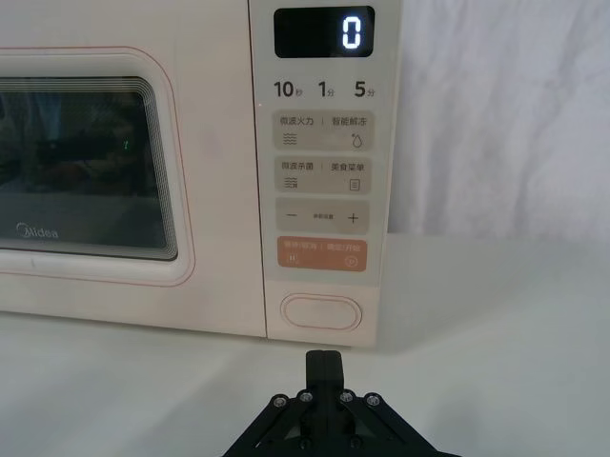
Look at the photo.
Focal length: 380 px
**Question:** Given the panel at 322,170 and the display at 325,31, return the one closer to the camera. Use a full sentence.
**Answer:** Of the display at 325,31 and the panel at 322,170, the one nearer the lens is the display.

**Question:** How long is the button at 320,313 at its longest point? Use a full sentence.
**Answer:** The actual length of the button at 320,313 is close to 0.056 meters.

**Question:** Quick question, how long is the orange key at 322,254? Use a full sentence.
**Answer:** The true length of the orange key at 322,254, not its pixel size, is 0.058 meters.

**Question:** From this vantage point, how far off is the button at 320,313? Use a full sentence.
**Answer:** Along the camera's viewing axis, the button at 320,313 is 0.266 meters out.

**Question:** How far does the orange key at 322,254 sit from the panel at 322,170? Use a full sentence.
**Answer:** A string stretched from the panel at 322,170 to the orange key at 322,254 would measure 0.056 meters.

